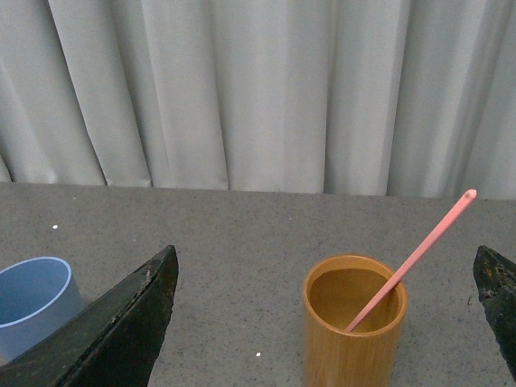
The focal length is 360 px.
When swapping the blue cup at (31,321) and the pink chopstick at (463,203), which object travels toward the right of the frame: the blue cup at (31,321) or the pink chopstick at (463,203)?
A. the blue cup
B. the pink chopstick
A.

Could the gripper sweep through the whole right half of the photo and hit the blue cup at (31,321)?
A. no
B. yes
A.

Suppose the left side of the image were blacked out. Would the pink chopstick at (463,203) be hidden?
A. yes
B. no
B.

